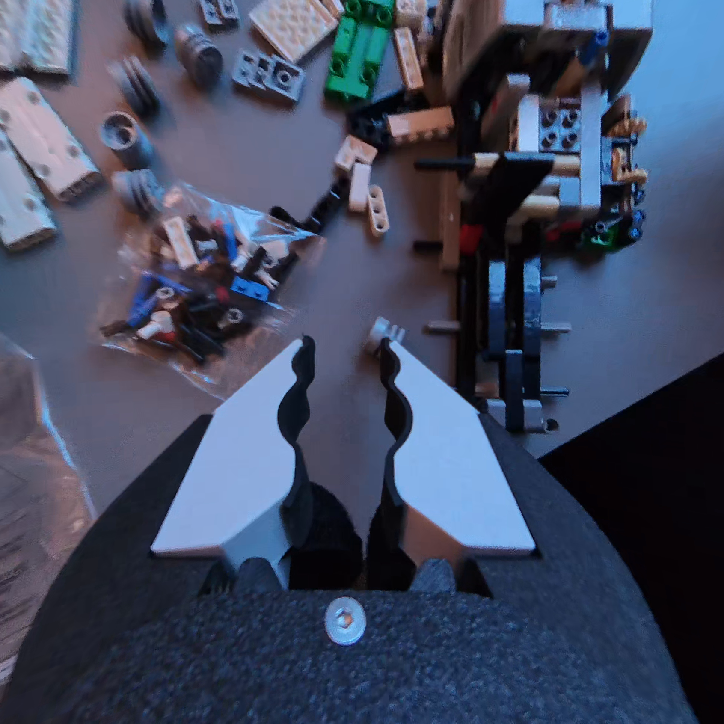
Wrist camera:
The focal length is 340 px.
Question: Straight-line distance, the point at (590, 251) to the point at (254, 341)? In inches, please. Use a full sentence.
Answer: The point at (254, 341) lies at a distance from the point at (590, 251) of about 7.1 in.

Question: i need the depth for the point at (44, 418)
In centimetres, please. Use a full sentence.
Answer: In this image, the depth of the point at (44, 418) is roughly 16.0 cm.

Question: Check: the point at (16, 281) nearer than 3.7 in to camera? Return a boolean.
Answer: false

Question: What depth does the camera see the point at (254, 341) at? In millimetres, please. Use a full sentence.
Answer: The point at (254, 341) has a depth from the camera of 171 mm.

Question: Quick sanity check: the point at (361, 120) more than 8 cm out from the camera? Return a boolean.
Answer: true

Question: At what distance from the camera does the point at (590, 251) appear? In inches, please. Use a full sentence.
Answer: The point at (590, 251) appears at a camera distance of 7.4 in.

